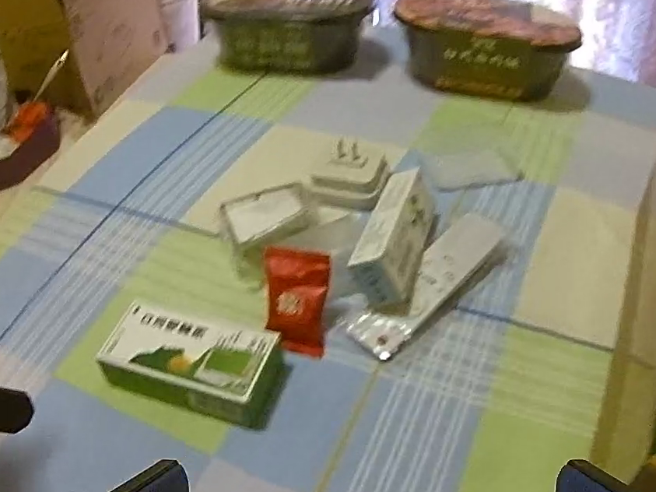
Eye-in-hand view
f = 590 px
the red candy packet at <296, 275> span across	3.8cm
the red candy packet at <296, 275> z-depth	39.3cm
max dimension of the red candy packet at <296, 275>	6.9cm
